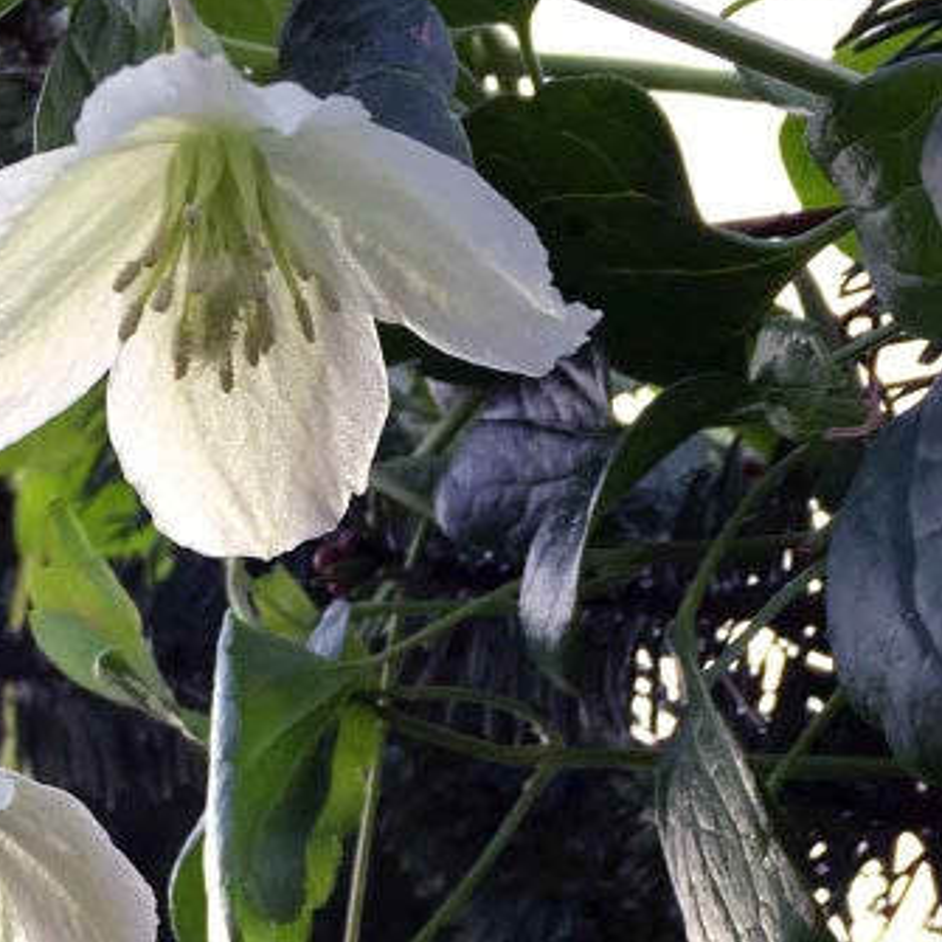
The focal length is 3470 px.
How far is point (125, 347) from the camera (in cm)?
30.1
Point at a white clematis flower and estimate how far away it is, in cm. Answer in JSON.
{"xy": [206, 299], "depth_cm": 28.7}
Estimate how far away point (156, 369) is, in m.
0.300
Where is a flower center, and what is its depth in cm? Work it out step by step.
Position in the image: (220, 260)
Endpoints: (217, 130), (226, 389)
Size in pixels = √((226 − 217)² + (389 − 130)²) = 259 px
True size ≈ 2.1 cm
Distance from the camera = focal length × true size ÷ size in pixels = 3470 × 2.1 ÷ 259 = 28.1 cm
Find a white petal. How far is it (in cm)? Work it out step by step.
Position in the image: (431, 246)
Endpoints: (296, 136), (566, 355)
Size in pixels = √((566 − 296)² + (355 − 136)²) = 348 px
True size ≈ 2.7 cm
Distance from the camera = focal length × true size ÷ size in pixels = 3470 × 2.7 ÷ 348 = 26.9 cm
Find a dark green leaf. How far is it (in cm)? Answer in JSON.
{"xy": [735, 887], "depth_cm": 25.8}
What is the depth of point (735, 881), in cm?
25.8
